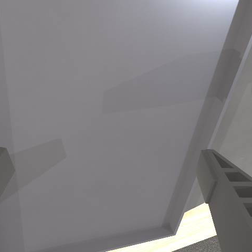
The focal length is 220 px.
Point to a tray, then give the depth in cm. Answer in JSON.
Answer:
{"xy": [96, 111], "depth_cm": 13.7}

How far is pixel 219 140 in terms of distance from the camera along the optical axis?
193mm

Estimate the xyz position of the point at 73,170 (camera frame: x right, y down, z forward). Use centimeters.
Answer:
(-3.6, 3.1, 15.4)

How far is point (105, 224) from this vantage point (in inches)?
7.65

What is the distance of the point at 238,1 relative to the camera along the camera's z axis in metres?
0.131

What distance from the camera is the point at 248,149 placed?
214mm

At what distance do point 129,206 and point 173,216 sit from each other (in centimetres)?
5.5

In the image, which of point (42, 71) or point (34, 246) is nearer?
point (42, 71)

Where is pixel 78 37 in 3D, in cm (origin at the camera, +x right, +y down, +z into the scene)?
(-2.4, -4.5, 11.2)

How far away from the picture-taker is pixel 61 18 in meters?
0.106

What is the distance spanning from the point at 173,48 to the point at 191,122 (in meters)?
0.061

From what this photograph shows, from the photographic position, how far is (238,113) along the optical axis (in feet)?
0.604

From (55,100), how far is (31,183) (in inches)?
2.42

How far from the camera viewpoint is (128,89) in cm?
13.6

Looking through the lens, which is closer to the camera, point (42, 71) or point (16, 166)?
point (42, 71)

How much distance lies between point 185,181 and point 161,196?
0.085ft

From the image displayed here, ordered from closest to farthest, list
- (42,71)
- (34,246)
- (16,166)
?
(42,71) < (16,166) < (34,246)

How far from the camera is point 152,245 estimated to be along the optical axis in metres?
0.246
